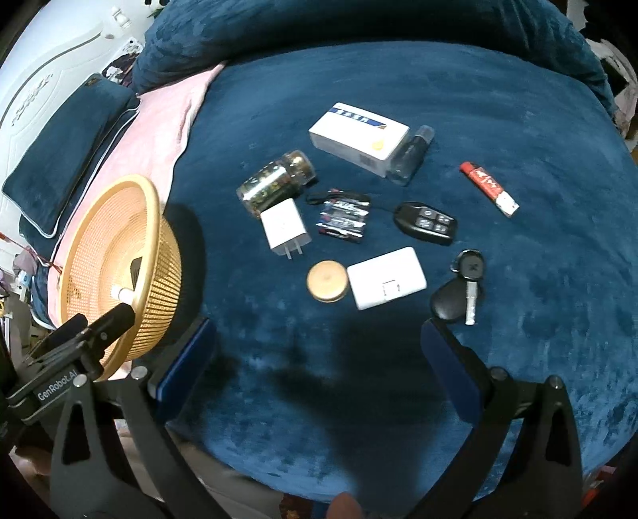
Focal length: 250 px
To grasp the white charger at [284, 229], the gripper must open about 1.6 inches.
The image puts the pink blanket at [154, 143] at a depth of 18.1 inches.
